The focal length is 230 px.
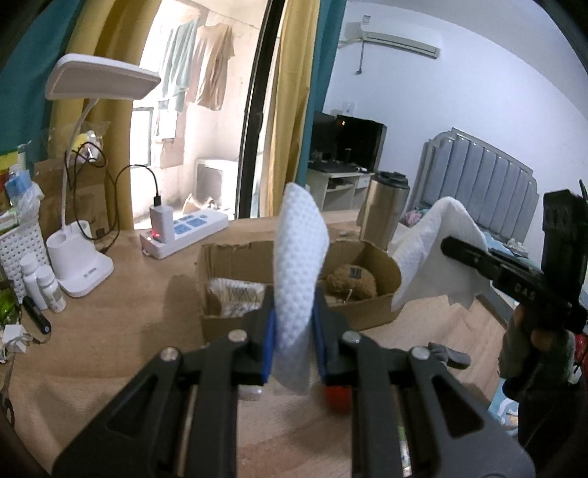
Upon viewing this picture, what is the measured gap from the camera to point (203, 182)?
7.822ft

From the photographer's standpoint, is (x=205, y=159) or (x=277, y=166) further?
(x=205, y=159)

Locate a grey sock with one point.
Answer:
(450,355)

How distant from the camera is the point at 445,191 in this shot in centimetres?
177.9

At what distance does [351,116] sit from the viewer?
1.85 m

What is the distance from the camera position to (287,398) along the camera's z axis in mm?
180

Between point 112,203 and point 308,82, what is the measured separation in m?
1.01

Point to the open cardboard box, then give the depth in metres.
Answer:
[371, 315], 0.248 metres

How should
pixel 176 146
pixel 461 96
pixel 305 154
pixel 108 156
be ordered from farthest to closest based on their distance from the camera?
1. pixel 176 146
2. pixel 461 96
3. pixel 305 154
4. pixel 108 156

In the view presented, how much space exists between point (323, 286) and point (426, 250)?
7.53 inches

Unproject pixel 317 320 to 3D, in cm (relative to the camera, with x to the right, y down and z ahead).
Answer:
(1.1, 3.6, 9.2)

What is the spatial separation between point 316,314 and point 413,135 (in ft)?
7.39

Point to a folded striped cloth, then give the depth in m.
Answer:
[234, 294], 0.241 m

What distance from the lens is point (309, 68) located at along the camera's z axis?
0.88 meters

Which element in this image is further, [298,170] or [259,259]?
[298,170]

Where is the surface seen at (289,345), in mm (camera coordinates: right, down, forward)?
(-1, 49, 95)

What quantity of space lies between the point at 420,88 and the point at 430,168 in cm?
81.5

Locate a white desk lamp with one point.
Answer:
(79,258)

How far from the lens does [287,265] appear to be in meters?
0.11

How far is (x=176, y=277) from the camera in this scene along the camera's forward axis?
12.16 inches

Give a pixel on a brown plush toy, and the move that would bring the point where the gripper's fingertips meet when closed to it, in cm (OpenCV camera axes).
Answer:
(350, 282), offset (8.3, 3.0, 18.2)

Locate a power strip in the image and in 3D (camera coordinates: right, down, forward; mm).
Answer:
(186, 231), at (-195, -11, 384)

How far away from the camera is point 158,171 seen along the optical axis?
2.01 meters
